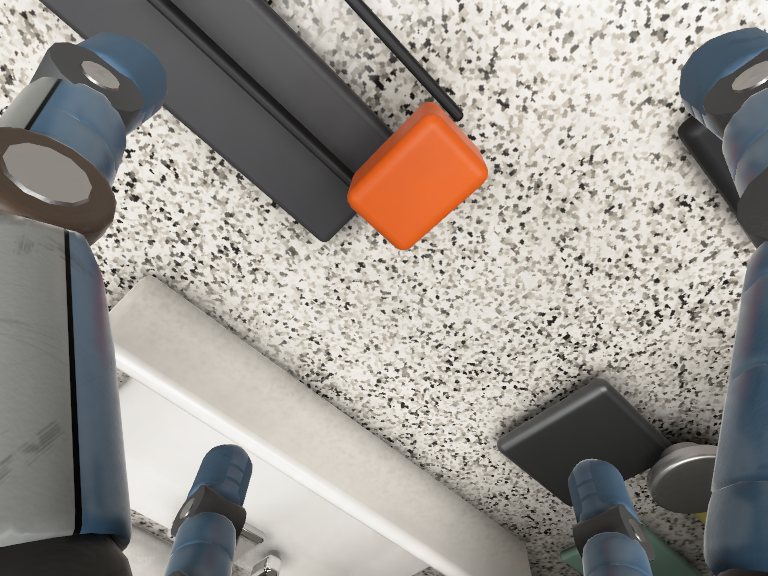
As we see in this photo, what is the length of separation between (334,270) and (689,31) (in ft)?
1.01

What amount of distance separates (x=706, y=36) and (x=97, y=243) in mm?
491

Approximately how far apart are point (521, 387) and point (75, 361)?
1.540 ft

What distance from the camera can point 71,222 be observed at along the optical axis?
0.07 m

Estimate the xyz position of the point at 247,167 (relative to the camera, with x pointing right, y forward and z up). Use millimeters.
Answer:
(-99, 358, 88)

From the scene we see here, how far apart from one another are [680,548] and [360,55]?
26.37 inches

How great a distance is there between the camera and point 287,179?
36.2 cm

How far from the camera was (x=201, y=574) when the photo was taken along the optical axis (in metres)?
0.15

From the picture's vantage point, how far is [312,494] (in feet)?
1.87

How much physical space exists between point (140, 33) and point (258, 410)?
295 millimetres

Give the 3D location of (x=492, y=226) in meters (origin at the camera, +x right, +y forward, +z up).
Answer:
(0.089, 0.403, 0.050)

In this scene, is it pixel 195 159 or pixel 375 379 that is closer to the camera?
pixel 195 159

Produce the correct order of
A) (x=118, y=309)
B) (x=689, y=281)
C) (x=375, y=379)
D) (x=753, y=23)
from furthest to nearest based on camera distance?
(x=375, y=379)
(x=689, y=281)
(x=118, y=309)
(x=753, y=23)

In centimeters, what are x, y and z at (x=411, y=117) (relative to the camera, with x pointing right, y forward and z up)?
(1.7, 30.4, 10.5)

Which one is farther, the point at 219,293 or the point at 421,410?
the point at 421,410

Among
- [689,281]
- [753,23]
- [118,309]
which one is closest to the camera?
[753,23]

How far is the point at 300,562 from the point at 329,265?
17.27 inches

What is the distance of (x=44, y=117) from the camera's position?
0.09 metres

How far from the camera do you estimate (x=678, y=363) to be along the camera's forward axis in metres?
0.46

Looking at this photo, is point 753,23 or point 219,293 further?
point 219,293

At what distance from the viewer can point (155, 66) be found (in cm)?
12.8

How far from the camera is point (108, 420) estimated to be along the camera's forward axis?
0.06m

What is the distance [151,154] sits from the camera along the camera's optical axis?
38.5 cm
